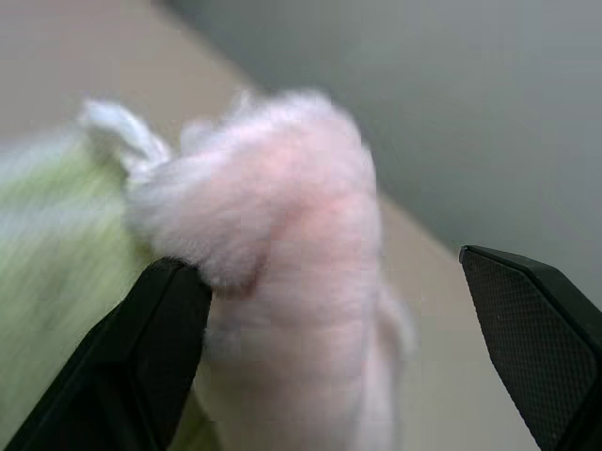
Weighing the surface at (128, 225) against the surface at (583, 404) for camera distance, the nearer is the surface at (583, 404).
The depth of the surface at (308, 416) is 92 mm.
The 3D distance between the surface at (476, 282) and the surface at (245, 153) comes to 68 mm.
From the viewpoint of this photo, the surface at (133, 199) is 91 mm away.
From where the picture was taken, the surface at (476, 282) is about 96 mm away.
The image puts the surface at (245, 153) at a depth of 88 mm.
